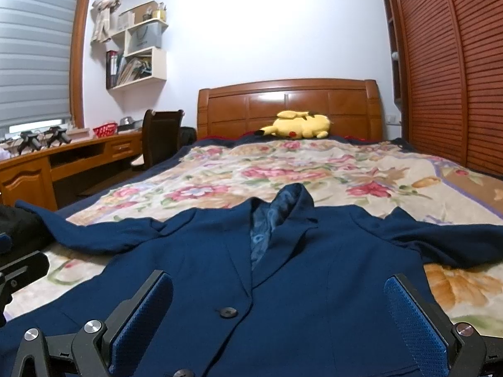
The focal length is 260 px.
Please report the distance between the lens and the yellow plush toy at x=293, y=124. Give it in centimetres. 167 centimetres
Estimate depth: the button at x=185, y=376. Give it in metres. 0.15 metres
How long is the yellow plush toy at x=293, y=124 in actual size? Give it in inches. 15 inches
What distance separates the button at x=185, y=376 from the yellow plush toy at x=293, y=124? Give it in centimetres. 166 centimetres
